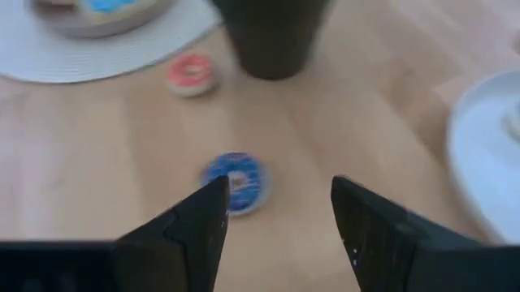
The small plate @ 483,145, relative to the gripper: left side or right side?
right

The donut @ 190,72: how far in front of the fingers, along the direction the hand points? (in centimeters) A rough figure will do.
18

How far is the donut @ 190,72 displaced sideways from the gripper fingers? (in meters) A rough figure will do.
0.08 left

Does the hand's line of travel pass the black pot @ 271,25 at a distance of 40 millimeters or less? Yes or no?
No.

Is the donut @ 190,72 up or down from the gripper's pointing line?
up

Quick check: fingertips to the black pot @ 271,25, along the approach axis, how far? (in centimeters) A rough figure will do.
13

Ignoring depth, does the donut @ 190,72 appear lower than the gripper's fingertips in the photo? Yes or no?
No.

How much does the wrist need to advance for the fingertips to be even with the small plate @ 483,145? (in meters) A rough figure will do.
0.09

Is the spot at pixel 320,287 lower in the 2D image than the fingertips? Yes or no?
Yes.

